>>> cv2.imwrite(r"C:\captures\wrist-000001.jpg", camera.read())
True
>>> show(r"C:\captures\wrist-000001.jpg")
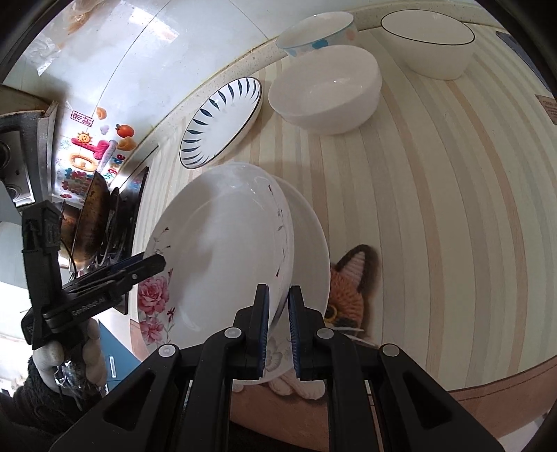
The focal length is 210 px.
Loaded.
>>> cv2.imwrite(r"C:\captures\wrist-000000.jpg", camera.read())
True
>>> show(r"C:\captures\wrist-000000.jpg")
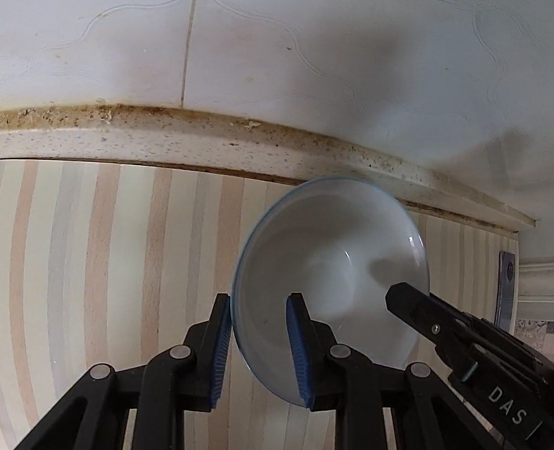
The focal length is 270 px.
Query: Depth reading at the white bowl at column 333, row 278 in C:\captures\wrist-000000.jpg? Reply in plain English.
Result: Judging by eye, the white bowl at column 333, row 278 in C:\captures\wrist-000000.jpg is 15.8 cm from the camera.
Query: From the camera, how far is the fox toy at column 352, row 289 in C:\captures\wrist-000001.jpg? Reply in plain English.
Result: From where the picture was taken, the fox toy at column 352, row 289 in C:\captures\wrist-000001.jpg is about 15.1 cm away.
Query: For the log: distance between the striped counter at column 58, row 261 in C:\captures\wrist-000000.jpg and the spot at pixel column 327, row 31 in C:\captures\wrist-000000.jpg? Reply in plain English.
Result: The 3D distance between the striped counter at column 58, row 261 in C:\captures\wrist-000000.jpg and the spot at pixel column 327, row 31 in C:\captures\wrist-000000.jpg comes to 18.7 cm.
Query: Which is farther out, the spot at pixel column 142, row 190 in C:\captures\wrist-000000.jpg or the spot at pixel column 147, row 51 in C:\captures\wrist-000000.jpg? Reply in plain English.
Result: Of the spot at pixel column 142, row 190 in C:\captures\wrist-000000.jpg and the spot at pixel column 147, row 51 in C:\captures\wrist-000000.jpg, the one farther from the camera is the spot at pixel column 142, row 190 in C:\captures\wrist-000000.jpg.
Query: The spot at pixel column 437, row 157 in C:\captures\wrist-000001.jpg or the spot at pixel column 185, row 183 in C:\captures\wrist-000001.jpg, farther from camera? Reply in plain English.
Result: Looking at the spot at pixel column 437, row 157 in C:\captures\wrist-000001.jpg and the spot at pixel column 185, row 183 in C:\captures\wrist-000001.jpg, the one further back is the spot at pixel column 185, row 183 in C:\captures\wrist-000001.jpg.
